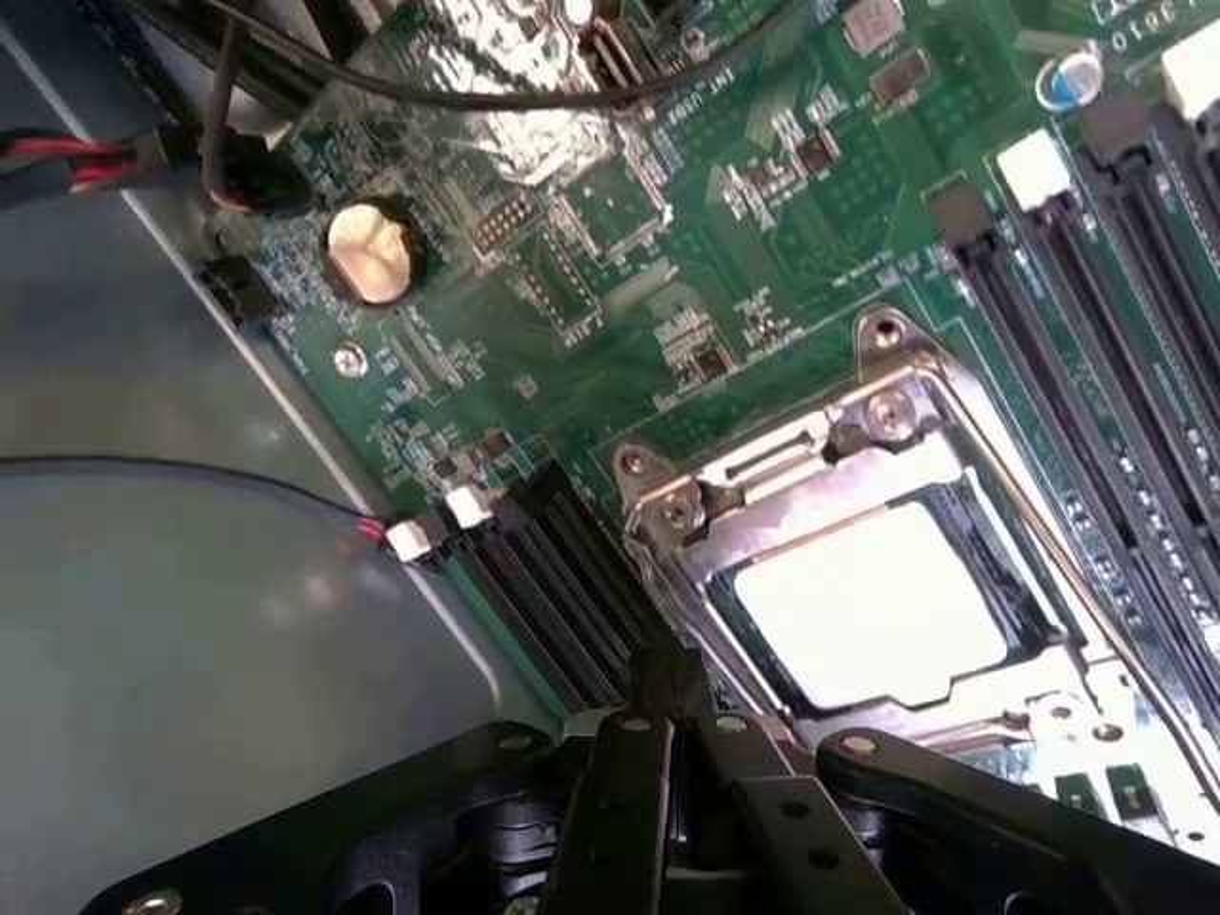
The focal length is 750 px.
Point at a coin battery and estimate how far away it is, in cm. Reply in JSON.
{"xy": [370, 252], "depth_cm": 15.5}
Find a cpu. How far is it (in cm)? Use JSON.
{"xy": [885, 599], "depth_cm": 14.7}
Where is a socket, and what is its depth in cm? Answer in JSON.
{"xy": [658, 498], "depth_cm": 15.7}
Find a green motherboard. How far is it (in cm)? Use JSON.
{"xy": [628, 248], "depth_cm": 14.2}
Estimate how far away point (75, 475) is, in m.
0.13
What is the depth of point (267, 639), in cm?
15.0
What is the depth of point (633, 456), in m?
0.16
